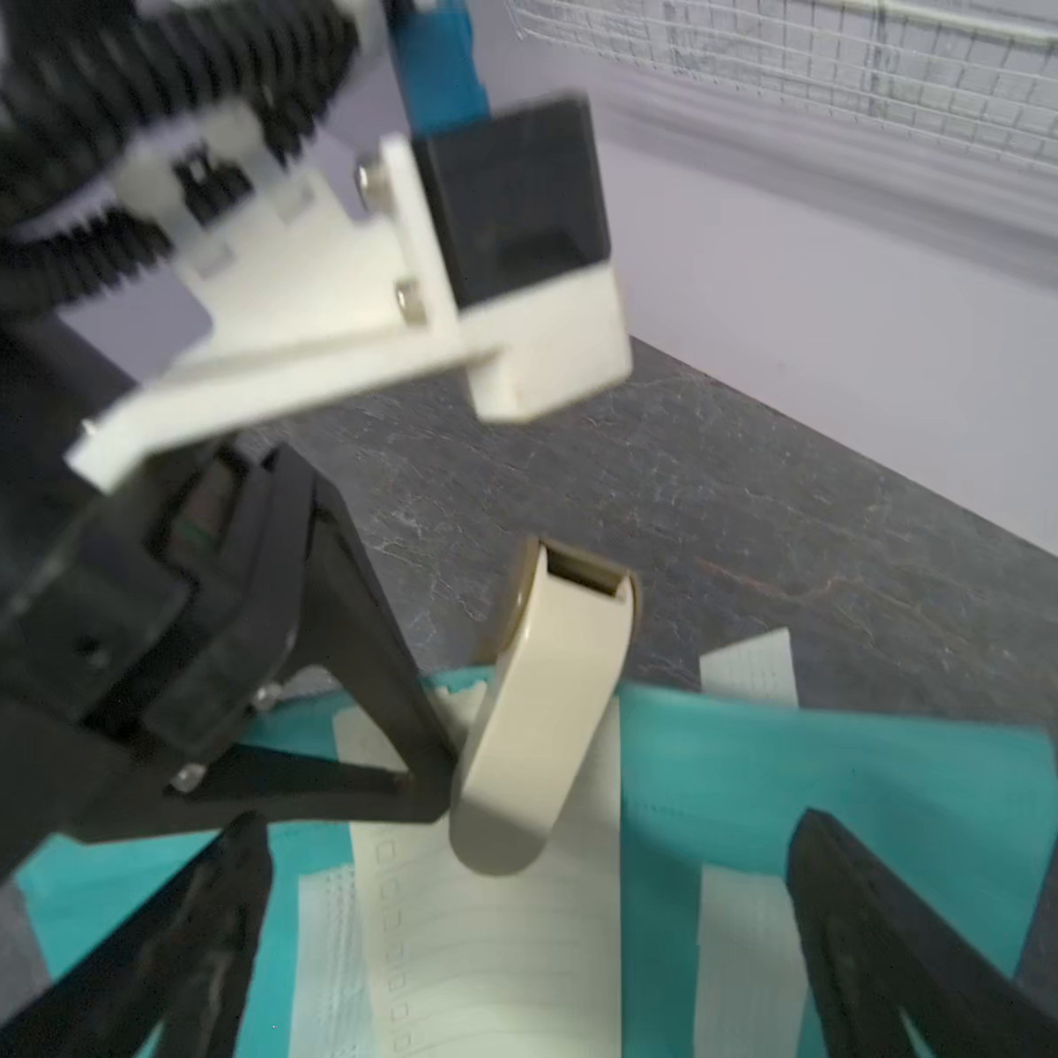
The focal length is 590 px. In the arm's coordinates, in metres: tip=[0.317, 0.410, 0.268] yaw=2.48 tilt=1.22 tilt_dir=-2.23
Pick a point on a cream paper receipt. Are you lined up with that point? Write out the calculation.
Cream paper receipt: at (502, 954)
Where the gripper would land if lowered vertically: (528, 1029)
Error right in the image ≈ -0.007 m
Error up in the image ≈ -0.001 m
Image right, in the arm's axes = (cos(yaw), sin(yaw)) = (cos(2.48), sin(2.48)) = (-0.789, 0.614)
Image up, in the arm's axes = (-sin(yaw), cos(yaw)) = (-0.614, -0.789)
Move = error right * image right + error up * image up = -0.007 * (-0.789, 0.614) + (-0.001) * (-0.614, -0.789) = (0.006, -0.004) m
Target = tip + move = (0.317, 0.410) + (0.006, -0.004) = (0.323, 0.406) m
Distance to move = sqrt(0.006^2 + (-0.004)^2) = 0.007 m
Lined up (within 0.02 m)? 0.007 < 0.02, so yes
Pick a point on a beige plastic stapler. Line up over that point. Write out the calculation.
Beige plastic stapler: at (543, 724)
Where the gripper would land if lowered vertically: (528, 1029)
Error right in the image ≈ 0.002 m
Error up in the image ≈ 0.028 m
Image right, in the arm's axes = (cos(yaw), sin(yaw)) = (cos(2.48), sin(2.48)) = (-0.789, 0.614)
Image up, in the arm's axes = (-sin(yaw), cos(yaw)) = (-0.614, -0.789)
Move = error right * image right + error up * image up = 0.002 * (-0.789, 0.614) + 0.028 * (-0.614, -0.789) = (-0.019, -0.021) m
Target = tip + move = (0.317, 0.410) + (-0.019, -0.021) = (0.298, 0.389) m
Distance to move = sqrt((-0.019)^2 + (-0.021)^2) = 0.028 m
Lined up before the move (within 0.02 m)? 0.028 >= 0.02, so no
